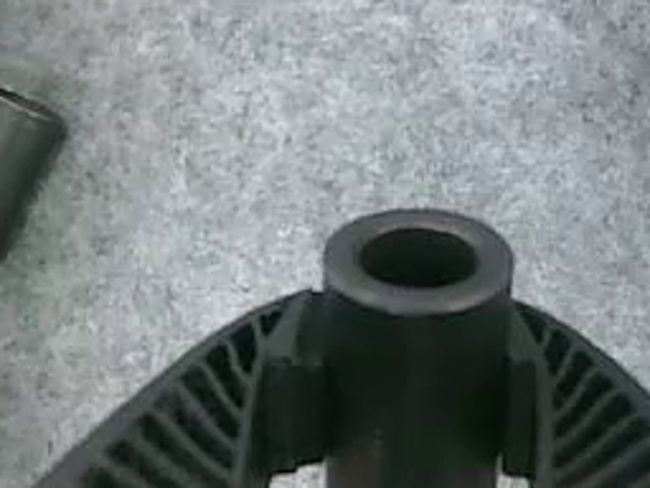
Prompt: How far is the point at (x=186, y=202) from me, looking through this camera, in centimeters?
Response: 24.0 cm.

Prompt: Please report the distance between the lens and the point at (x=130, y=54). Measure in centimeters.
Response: That's 24.6 cm.

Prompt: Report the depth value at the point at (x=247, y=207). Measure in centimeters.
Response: Close to 23.5 cm.

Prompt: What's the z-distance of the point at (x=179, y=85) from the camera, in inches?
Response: Somewhere near 9.5 in.

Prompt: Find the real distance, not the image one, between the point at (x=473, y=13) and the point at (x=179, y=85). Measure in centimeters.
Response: It comes to 6.4 cm.

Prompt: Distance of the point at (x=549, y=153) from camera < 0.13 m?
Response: nope

